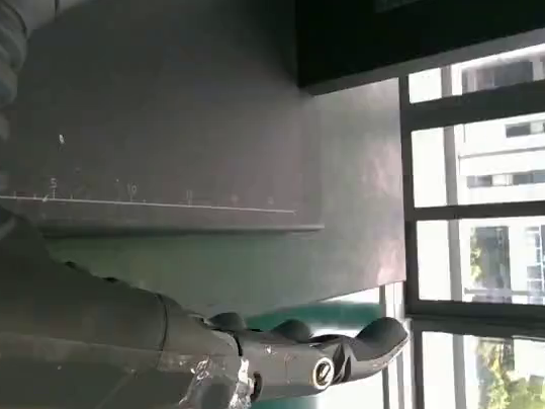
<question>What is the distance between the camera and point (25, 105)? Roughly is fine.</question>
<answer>Its depth is about 226 millimetres.</answer>
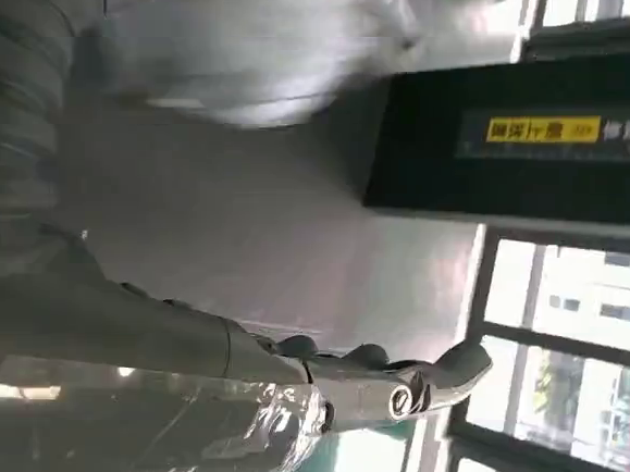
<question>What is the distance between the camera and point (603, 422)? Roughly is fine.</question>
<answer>Its depth is about 2001 millimetres.</answer>
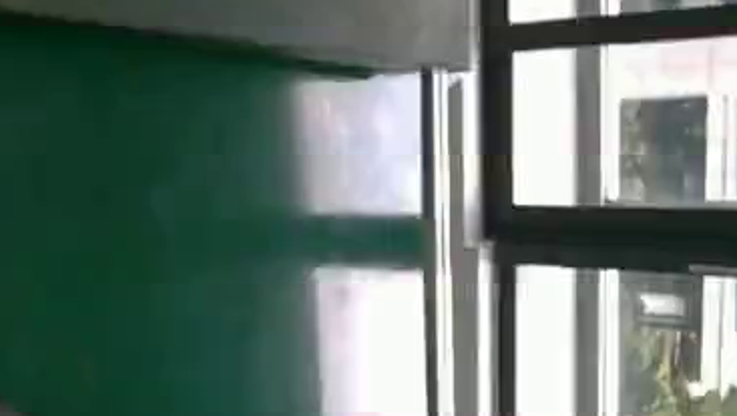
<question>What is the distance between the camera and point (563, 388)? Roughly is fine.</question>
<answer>Its depth is about 2571 millimetres.</answer>
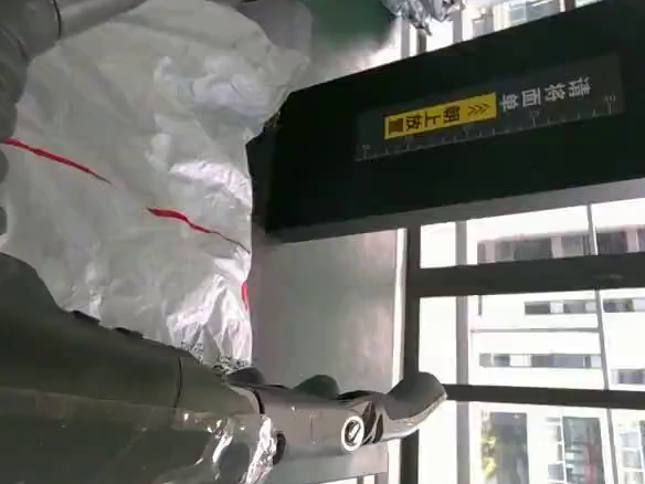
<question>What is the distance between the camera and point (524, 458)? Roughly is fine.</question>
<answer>Its depth is about 2118 millimetres.</answer>
